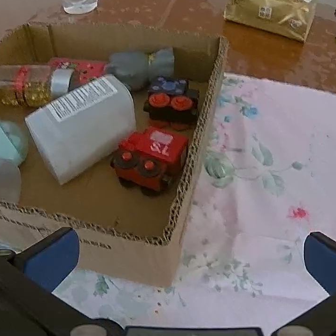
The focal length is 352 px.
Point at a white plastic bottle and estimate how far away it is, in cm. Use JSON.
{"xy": [82, 126], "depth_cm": 25.6}
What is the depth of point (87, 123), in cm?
25.8
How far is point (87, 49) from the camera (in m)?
0.39
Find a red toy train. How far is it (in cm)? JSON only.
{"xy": [153, 159], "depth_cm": 27.1}
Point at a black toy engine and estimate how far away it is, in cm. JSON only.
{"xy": [172, 105], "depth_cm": 31.9}
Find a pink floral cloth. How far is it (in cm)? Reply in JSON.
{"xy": [299, 130], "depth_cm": 36.4}
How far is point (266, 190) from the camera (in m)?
0.31
